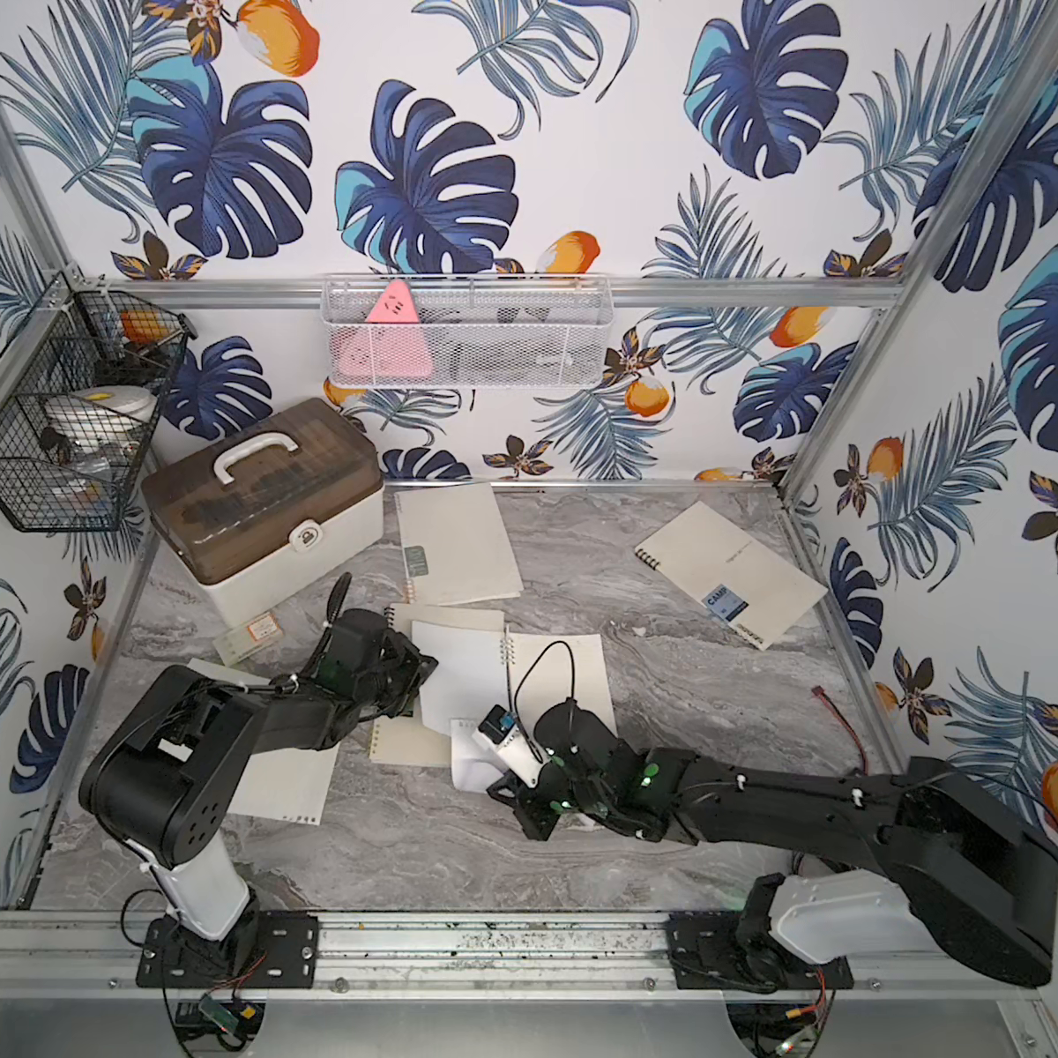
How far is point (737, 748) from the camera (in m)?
0.92
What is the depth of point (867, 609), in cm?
105.6
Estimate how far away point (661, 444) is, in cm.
120.9
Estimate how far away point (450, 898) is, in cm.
80.2
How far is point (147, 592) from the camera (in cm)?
109.3
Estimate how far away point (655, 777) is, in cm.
63.2
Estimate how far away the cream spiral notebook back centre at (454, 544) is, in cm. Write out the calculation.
Real size: about 19.1 cm
Endpoints: (399, 547), (508, 540)
Apparent size = sqrt((508 - 399)^2 + (547 - 540)^2) = 109 px
Focal length: about 660 px
Distance from the camera = focal length * real size / apparent size = 660 * 19.1 / 109 = 115.7 cm
